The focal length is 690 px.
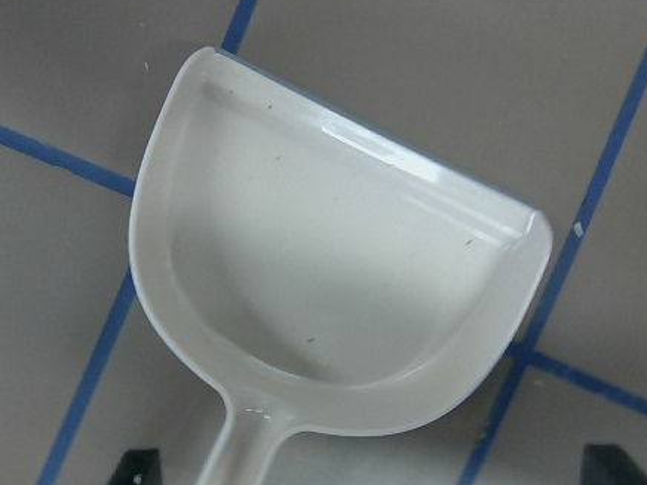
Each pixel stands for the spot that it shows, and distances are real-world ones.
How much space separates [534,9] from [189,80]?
0.694 ft

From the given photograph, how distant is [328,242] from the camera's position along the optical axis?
41.4cm

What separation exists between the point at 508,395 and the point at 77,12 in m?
0.340

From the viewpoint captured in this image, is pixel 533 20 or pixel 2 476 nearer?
pixel 2 476

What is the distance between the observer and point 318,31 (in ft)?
1.353

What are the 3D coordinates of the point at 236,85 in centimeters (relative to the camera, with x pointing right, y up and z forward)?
(-5.0, 9.0, 40.3)

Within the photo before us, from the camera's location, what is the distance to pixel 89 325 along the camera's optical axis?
0.398 m

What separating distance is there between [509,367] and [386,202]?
0.129m

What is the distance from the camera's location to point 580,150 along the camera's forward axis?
1.424ft

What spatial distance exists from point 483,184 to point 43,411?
0.292 meters

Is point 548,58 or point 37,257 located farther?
point 548,58

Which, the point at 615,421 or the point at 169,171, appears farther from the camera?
the point at 615,421

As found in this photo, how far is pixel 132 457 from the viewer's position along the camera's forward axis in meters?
0.133

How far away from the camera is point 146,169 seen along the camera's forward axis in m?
0.375

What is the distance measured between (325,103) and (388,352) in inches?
6.04

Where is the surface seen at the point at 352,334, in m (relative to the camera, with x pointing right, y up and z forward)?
(0.017, -0.056, 0.417)

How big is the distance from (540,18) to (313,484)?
12.39 inches

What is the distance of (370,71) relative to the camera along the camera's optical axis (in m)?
0.417

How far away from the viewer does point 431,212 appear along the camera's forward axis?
0.421m

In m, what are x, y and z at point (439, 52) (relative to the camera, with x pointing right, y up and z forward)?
(0.069, 0.113, 0.422)

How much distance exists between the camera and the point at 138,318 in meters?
0.401
